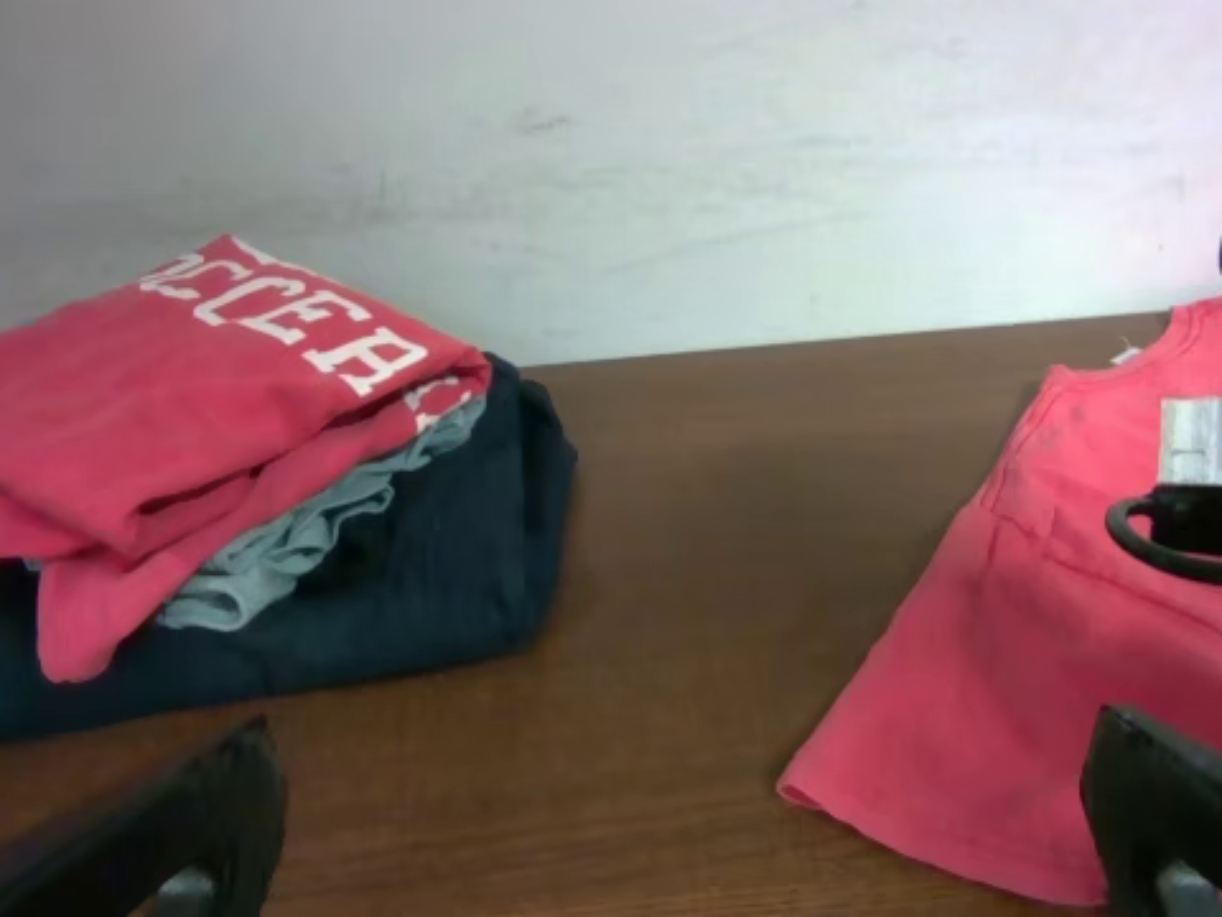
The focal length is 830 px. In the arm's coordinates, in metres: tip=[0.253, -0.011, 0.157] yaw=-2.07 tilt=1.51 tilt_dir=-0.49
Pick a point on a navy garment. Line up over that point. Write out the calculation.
Navy garment: pixel (423, 597)
Spot straight below the gripper: below the picture
Gap right in the picture ≈ -0.117 m
Gap up in the picture ≈ 0.198 m
Picture right, in the arm's axes = (cos(yaw), sin(yaw)) = (cos(-2.07), sin(-2.07)) = (-0.479, -0.878)
Picture up, in the arm's axes = (-sin(yaw), cos(yaw)) = (0.878, -0.479)
Move = gap right × picture right + gap up × picture up = -0.117 × (-0.479, -0.878) + 0.198 × (0.878, -0.479) = (0.230, 0.008) m
Goal = tip + move = (0.253, -0.011) + (0.230, 0.008) = (0.483, -0.003) m
Length of the move = √(0.230² + 0.008²) = 0.230 m
Lined up to begin with (within 0.02 m)? 0.230 ≥ 0.02, so no
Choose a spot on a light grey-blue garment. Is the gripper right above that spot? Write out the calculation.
Light grey-blue garment: pixel (243, 582)
Spot straight below the gripper: below the picture
Gap right in the picture ≈ -0.179 m
Gap up in the picture ≈ 0.184 m
Picture right, in the arm's axes = (cos(yaw), sin(yaw)) = (cos(-2.07), sin(-2.07)) = (-0.479, -0.878)
Picture up, in the arm's axes = (-sin(yaw), cos(yaw)) = (0.878, -0.479)
Move = gap right × picture right + gap up × picture up = -0.179 × (-0.479, -0.878) + 0.184 × (0.878, -0.479) = (0.247, 0.069) m
Goal = tip + move = (0.253, -0.011) + (0.247, 0.069) = (0.500, 0.058) m
Length of the move = √(0.247² + 0.069²) = 0.256 m
Lined up (within 0.02 m)? 0.256 ≥ 0.02, so no
